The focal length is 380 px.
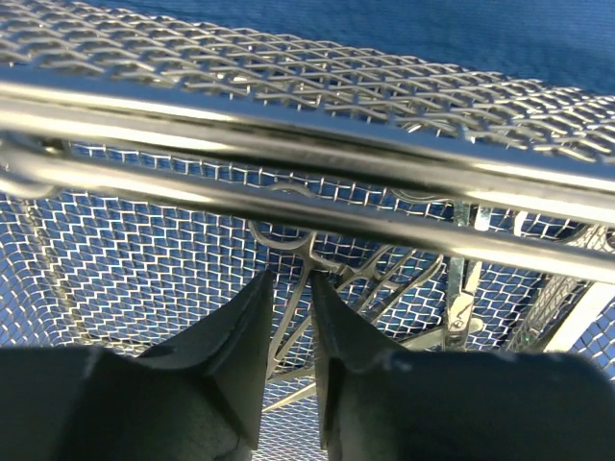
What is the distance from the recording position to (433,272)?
13.6cm

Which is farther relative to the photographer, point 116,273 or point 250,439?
point 116,273

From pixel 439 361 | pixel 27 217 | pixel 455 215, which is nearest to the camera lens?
pixel 439 361

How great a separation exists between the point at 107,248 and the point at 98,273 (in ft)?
0.059

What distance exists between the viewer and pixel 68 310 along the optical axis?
180mm

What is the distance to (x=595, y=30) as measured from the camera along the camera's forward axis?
9.0 cm

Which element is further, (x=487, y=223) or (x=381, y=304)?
(x=381, y=304)

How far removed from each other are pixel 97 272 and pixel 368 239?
14.3 cm

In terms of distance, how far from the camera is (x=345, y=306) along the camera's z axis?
103mm

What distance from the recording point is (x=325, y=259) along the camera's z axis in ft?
0.462

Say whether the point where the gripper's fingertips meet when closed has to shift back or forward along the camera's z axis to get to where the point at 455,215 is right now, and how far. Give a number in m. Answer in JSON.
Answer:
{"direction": "back", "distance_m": 0.029}

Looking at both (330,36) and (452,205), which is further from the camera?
(452,205)

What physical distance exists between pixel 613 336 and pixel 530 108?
119 mm

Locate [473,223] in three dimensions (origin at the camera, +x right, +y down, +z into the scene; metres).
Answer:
(0.054, -0.004, 0.120)

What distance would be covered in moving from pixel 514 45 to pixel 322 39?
4.8 cm

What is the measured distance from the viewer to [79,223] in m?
0.141

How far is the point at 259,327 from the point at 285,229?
3.9cm

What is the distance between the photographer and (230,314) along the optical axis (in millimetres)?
97

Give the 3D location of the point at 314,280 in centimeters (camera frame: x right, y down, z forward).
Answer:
(0.3, 1.6, 12.9)

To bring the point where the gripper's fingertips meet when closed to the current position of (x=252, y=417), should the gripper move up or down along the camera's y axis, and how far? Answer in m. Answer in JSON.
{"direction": "down", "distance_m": 0.030}

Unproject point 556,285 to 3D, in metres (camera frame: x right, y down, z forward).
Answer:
(0.093, 0.019, 0.138)

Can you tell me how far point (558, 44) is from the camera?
0.092 metres

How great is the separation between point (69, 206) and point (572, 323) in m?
0.197

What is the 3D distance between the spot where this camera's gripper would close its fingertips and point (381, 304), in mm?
38

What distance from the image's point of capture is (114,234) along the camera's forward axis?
0.470 ft

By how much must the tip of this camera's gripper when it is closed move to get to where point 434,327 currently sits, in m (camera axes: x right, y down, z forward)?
(0.061, 0.022, 0.012)

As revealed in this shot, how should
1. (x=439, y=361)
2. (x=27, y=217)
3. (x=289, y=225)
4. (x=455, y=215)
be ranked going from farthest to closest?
(x=27, y=217) → (x=455, y=215) → (x=289, y=225) → (x=439, y=361)
